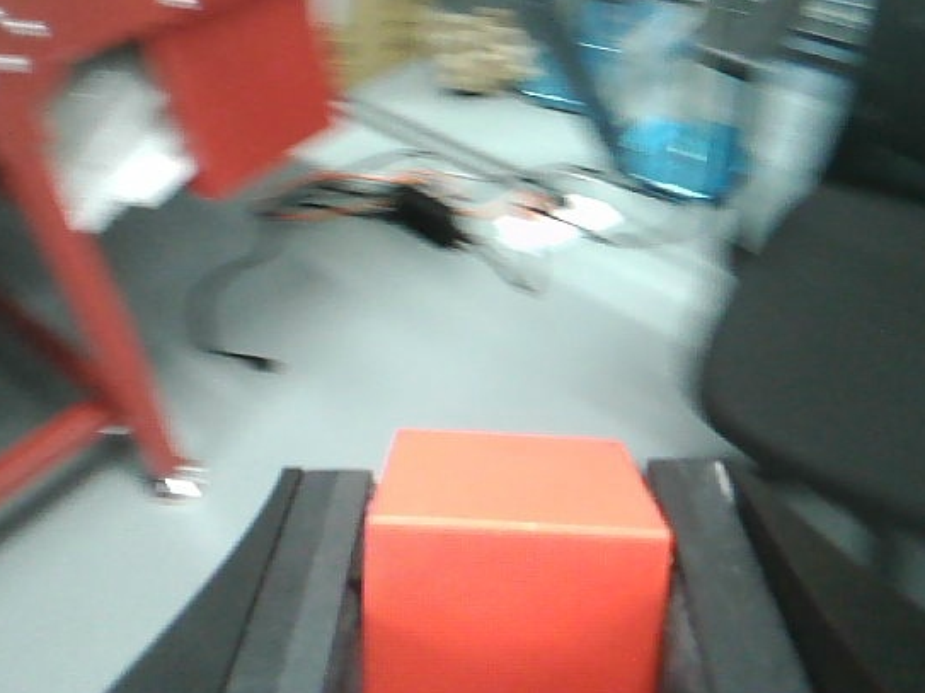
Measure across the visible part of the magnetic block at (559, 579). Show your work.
True size: about 3.3 cm
Edge pixels: (365, 579), (668, 579)
Size in the image = 668 - 365 = 303 px
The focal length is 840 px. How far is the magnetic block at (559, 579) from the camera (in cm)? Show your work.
Depth = focal length * true size / size in the image = 840 * 3.3 / 303 = 9.1 cm
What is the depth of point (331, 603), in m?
0.083
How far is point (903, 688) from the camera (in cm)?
6.4
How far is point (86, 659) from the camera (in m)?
1.132
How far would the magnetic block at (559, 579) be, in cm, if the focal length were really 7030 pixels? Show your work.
Depth = focal length * true size / size in the image = 7030 * 3.3 / 303 = 76.6 cm
